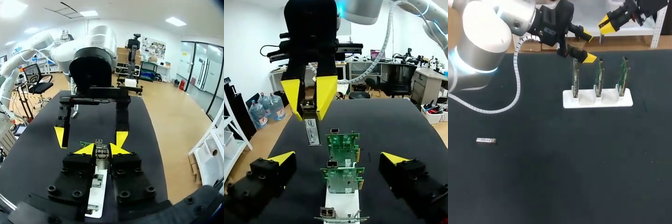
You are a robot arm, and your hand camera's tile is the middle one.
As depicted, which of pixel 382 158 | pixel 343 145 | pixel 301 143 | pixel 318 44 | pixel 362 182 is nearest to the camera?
pixel 382 158

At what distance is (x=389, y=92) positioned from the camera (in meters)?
1.617

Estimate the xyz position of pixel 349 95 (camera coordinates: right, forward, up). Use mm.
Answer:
(194, 1690, 243)

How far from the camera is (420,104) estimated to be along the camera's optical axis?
5.174ft

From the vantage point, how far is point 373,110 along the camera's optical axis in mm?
558

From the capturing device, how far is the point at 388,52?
8.197 ft

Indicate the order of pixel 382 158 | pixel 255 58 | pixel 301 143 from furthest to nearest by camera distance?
pixel 255 58, pixel 301 143, pixel 382 158

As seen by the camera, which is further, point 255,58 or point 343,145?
point 255,58

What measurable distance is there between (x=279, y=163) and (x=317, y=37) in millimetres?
154

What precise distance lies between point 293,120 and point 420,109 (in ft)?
6.319

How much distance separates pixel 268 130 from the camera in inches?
65.36

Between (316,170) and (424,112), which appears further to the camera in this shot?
(424,112)

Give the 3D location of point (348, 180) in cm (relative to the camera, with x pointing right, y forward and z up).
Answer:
(2.1, 17.6, -12.0)

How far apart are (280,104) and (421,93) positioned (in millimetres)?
2409

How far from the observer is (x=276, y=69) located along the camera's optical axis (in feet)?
8.118

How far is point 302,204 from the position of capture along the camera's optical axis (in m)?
0.213

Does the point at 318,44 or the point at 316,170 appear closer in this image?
the point at 318,44

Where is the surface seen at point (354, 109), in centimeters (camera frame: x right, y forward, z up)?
(9.2, 58.4, 1.4)

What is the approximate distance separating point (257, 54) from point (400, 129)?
107.17 inches

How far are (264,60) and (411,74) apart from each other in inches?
116.22

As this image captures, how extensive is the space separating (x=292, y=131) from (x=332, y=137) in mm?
302

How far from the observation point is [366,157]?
1.097 feet

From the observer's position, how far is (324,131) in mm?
458
